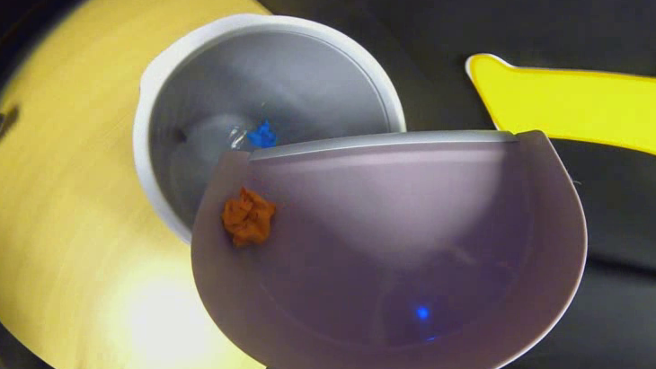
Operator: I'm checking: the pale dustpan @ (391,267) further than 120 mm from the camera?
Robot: Yes.
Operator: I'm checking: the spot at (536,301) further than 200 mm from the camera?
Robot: No.
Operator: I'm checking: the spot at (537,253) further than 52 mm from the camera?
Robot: Yes.
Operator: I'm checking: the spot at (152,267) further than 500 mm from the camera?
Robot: No.
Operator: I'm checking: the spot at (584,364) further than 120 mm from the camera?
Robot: Yes.
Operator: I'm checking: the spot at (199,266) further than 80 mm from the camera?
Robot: Yes.
